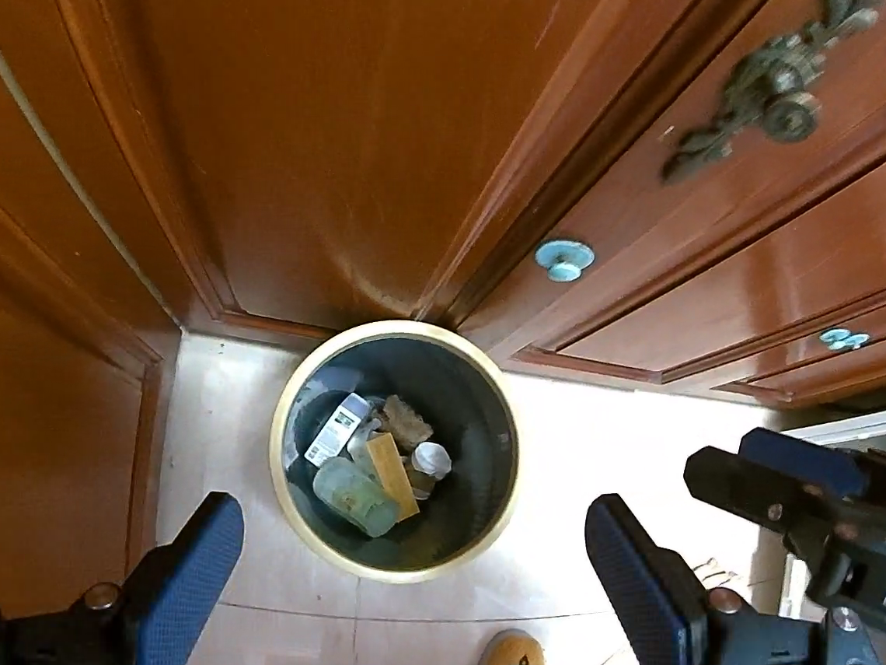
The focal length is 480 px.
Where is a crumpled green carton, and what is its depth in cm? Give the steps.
Position in the image: (353, 495)
Edges: (318, 468), (396, 523)
Size in the image = sqrt((396 - 318)^2 + (523 - 468)^2) = 95 px
Physical size ≈ 11.4 cm
Distance from the camera = focal length * physical size / size in the image = 480 * 11.4 / 95 = 57.6 cm
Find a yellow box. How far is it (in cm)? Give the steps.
Position in the image: (392, 471)
Edges: (376, 433), (409, 516)
Size in the image = sqrt((409 - 376)^2 + (516 - 433)^2) = 89 px
Physical size ≈ 11.2 cm
Distance from the camera = focal length * physical size / size in the image = 480 * 11.2 / 89 = 60.4 cm
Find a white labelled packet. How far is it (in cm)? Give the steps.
Position in the image: (337, 428)
Edges: (313, 463), (362, 397)
Size in the image = sqrt((362 - 313)^2 + (463 - 397)^2) = 82 px
Physical size ≈ 10.3 cm
Distance from the camera = focal length * physical size / size in the image = 480 * 10.3 / 82 = 60.3 cm
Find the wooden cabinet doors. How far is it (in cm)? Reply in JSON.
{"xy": [333, 78], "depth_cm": 17.6}
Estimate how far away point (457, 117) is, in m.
0.193
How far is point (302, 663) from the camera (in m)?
0.552
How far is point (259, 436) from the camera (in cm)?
60.2
